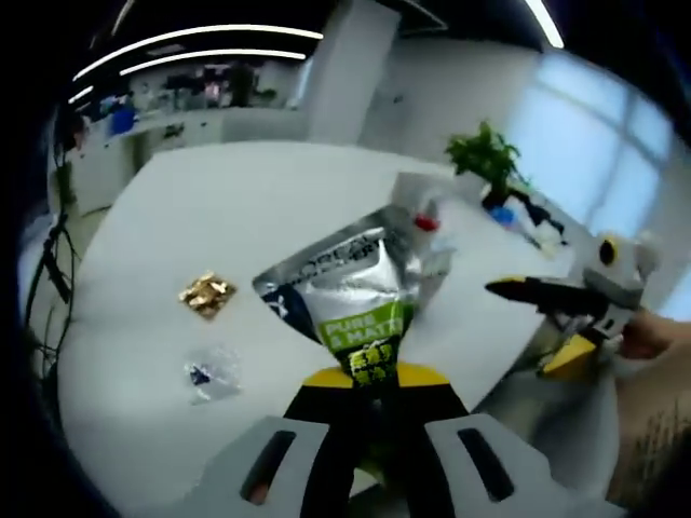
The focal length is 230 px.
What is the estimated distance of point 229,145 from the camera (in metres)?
0.751

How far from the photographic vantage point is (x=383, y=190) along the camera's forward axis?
2.286ft

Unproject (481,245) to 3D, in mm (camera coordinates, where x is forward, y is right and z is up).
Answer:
(596, 324, 57)

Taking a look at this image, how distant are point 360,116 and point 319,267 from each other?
3.019 m

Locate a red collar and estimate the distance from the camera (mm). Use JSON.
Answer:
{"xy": [427, 222], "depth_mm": 279}

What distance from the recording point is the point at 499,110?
1647mm

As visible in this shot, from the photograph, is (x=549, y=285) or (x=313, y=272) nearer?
(x=313, y=272)

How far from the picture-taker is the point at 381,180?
769 millimetres

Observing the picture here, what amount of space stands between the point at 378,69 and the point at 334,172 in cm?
246.5

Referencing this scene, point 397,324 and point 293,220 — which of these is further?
point 293,220

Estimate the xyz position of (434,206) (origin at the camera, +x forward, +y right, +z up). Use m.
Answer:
(0.273, 0.084, 0.074)

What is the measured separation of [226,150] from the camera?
689mm

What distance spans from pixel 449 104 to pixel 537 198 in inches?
57.35

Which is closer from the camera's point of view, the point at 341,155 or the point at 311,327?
the point at 311,327

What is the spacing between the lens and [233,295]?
265 millimetres

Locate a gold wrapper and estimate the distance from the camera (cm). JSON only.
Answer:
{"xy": [205, 295], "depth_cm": 24.6}

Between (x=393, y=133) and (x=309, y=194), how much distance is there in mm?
2840

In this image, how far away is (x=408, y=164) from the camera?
3.719ft

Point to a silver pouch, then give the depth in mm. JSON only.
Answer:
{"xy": [351, 285], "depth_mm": 119}

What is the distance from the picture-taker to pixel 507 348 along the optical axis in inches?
12.60

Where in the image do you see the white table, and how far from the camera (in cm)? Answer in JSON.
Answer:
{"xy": [248, 205], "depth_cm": 43.1}

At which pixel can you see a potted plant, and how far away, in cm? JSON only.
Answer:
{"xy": [486, 157], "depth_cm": 82.1}

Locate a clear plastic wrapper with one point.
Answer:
(211, 371)
